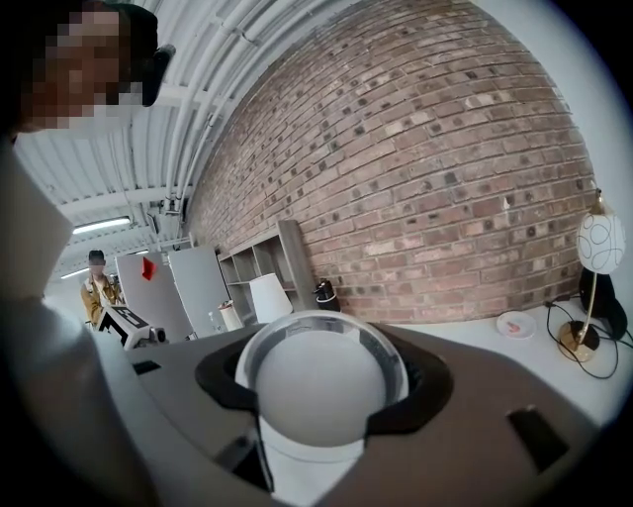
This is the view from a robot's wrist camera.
From the camera's viewpoint, the closer of the spot at x=280, y=227 and the spot at x=274, y=263 is the spot at x=280, y=227.
Of the spot at x=378, y=345 and the spot at x=389, y=171, the one farther from the camera is the spot at x=389, y=171.
Comparing how far the spot at x=301, y=365 and the spot at x=351, y=308 are from the camera, the farther is the spot at x=351, y=308.
Looking through the camera, the spot at x=371, y=288 is about 61.5 centimetres away.
